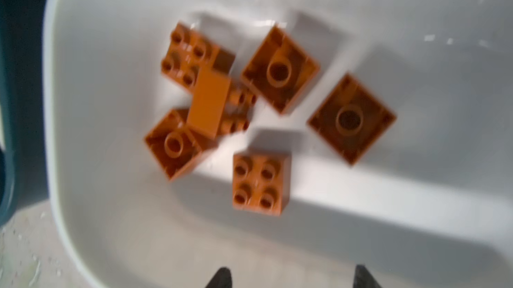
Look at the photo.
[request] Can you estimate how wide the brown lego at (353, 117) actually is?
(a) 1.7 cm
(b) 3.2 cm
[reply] (b)
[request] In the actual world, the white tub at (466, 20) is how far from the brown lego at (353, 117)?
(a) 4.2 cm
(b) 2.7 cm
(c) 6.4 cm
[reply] (c)
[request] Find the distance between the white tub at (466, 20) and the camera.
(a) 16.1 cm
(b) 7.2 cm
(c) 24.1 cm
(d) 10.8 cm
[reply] (d)
